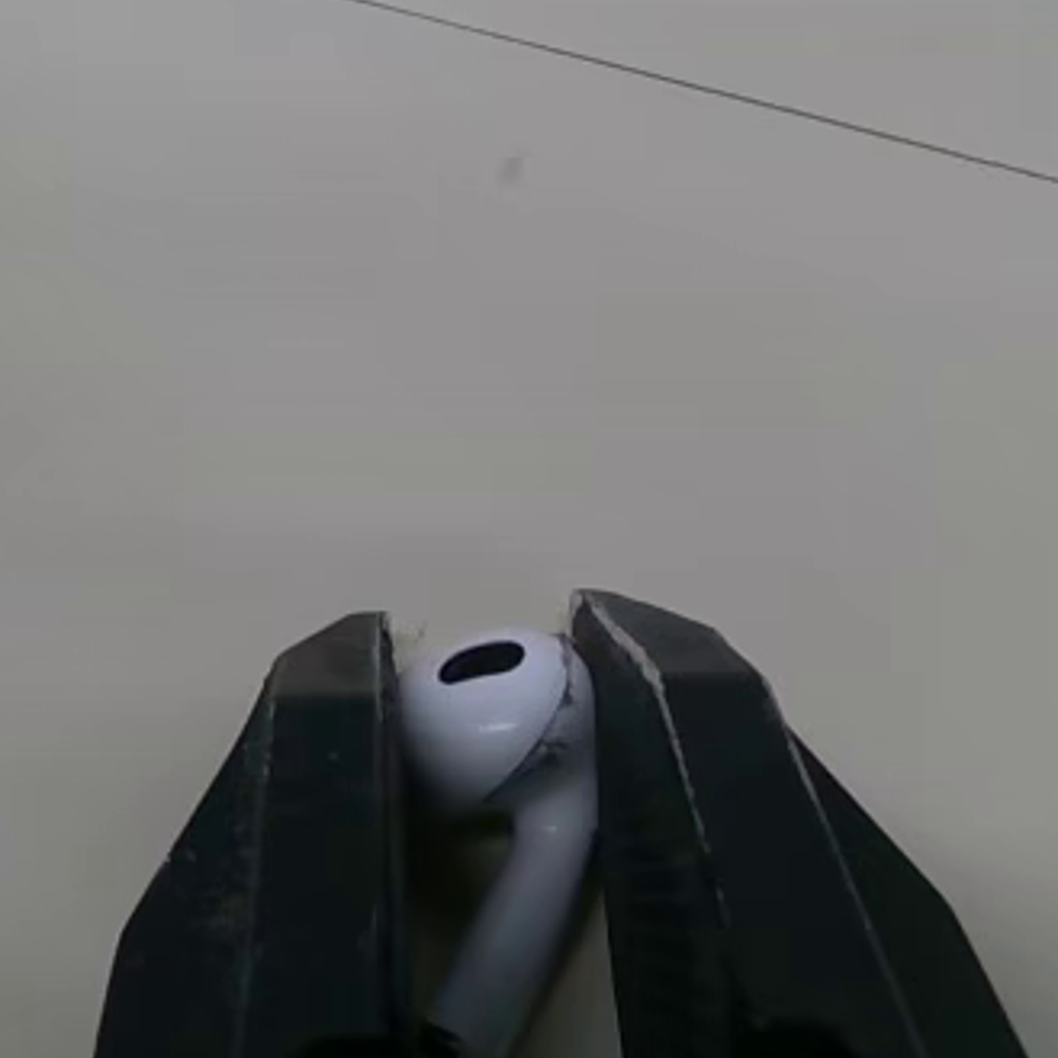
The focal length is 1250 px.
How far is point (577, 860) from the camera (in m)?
0.09
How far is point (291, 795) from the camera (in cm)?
6.9
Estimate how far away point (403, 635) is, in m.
0.10
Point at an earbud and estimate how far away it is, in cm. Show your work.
Location: (500, 744)
Endpoints: (491, 635), (517, 1033)
Size in the image = sqrt((517 - 491)^2 + (1033 - 635)^2) = 399 px
Actual size: about 2.8 cm
Depth = focal length * actual size / size in the image = 1250 * 2.8 / 399 = 8.8 cm
